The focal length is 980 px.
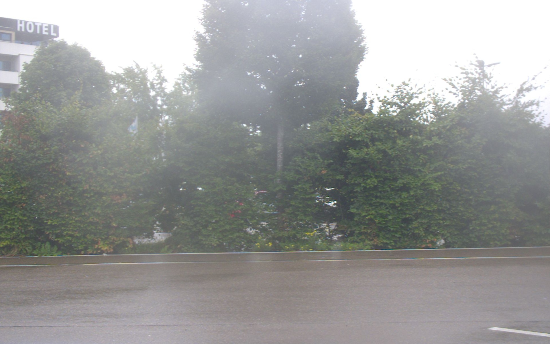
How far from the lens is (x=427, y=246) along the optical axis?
57.0 ft

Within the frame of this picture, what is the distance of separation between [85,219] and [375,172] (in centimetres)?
523

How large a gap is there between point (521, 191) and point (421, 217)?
1.79 m

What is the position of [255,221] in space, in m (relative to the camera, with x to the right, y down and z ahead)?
(-0.33, 0.99, 18.46)

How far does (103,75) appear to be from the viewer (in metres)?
63.0

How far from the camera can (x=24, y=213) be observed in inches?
688

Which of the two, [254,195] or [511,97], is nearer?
[254,195]

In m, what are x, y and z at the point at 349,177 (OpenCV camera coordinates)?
(1.40, 0.16, 17.92)

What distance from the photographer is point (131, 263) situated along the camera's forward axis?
15.4 meters

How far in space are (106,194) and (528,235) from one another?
7532 millimetres

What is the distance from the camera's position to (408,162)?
1740 cm

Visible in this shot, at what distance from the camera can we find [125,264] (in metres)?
15.3

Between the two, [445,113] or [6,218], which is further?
[445,113]

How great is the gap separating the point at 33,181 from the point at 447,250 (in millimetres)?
7449

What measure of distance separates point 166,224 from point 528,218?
21.9 feet

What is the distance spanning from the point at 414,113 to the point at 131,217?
17.8ft

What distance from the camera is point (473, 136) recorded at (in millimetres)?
17648

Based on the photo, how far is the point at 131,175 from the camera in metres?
17.6

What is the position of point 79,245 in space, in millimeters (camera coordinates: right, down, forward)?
(-3497, 1384, 17694)

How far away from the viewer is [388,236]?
17.4 meters
